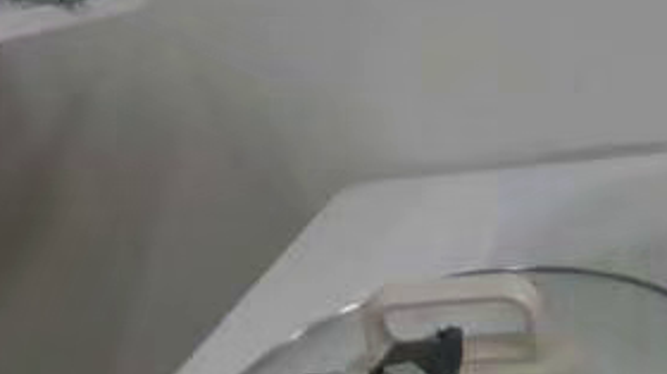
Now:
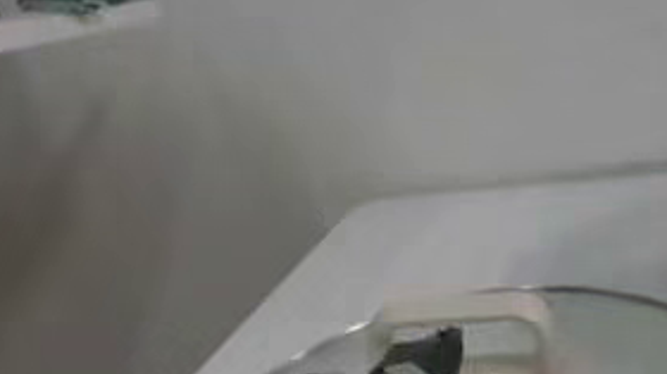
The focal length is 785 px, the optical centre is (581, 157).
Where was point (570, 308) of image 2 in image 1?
[558, 289]
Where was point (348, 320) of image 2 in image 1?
[342, 300]
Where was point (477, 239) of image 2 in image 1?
[464, 222]
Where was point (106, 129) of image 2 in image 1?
[92, 116]
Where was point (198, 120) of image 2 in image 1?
[186, 106]
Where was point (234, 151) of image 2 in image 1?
[222, 136]
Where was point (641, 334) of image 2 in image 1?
[625, 313]
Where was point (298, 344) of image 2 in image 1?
[294, 323]
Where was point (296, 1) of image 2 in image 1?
out of view
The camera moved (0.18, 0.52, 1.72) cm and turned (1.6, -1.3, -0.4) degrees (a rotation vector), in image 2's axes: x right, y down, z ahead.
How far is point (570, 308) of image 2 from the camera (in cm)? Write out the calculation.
In image 1: (558, 289)
Lens distortion: small
Without the rotation = (558, 289) rotated by (-1.6, 1.3, 0.4) degrees = (575, 311)
Shift in x = 575 - 570 = 5 px, too small to triangulate
Depth by eye ≈ 48.6 cm
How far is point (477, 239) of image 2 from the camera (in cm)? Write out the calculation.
In image 1: (464, 222)
Lens distortion: small
Without the rotation = (464, 222) rotated by (-1.6, 1.3, 0.4) degrees = (481, 243)
Shift in x = 481 - 477 = 4 px, too small to triangulate
Depth by eye ≈ 62.4 cm
